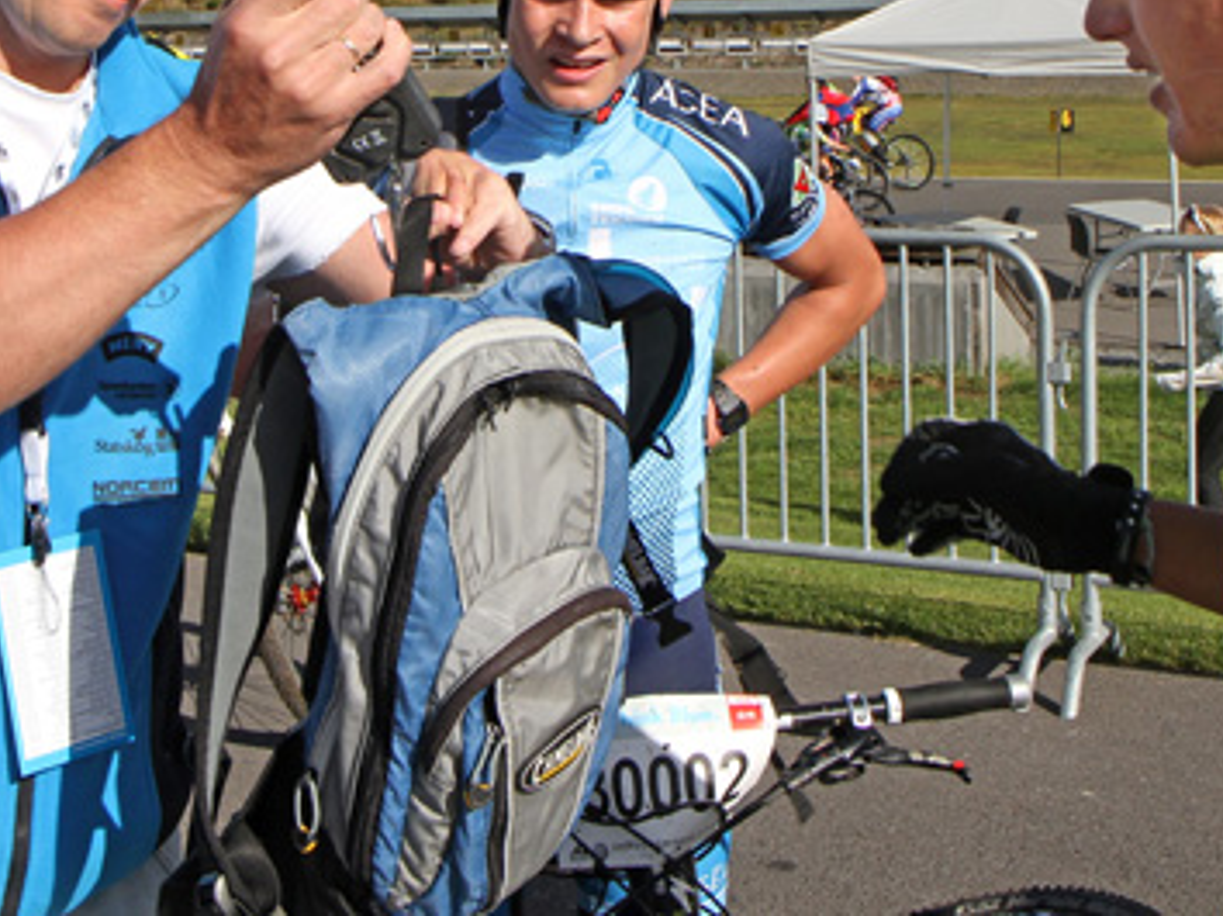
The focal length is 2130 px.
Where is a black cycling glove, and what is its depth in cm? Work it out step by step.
Location: (1013, 502)
Endpoints: (886, 471), (1148, 537)
Size in the image = sqrt((1148 - 886)**2 + (537 - 471)**2) = 270 px
Real size ~ 15.8 cm
Depth = focal length * real size / size in the image = 2130 * 15.8 / 270 = 124.6 cm
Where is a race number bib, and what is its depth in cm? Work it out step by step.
Location: (671, 779)
Endpoints: (564, 869), (765, 696)
Size in the image = sqrt((765 - 564)**2 + (869 - 696)**2) = 265 px
Real size ~ 17.3 cm
Depth = focal length * real size / size in the image = 2130 * 17.3 / 265 = 139.1 cm
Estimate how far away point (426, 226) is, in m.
1.146
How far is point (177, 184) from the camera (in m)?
0.889
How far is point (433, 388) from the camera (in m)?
1.022
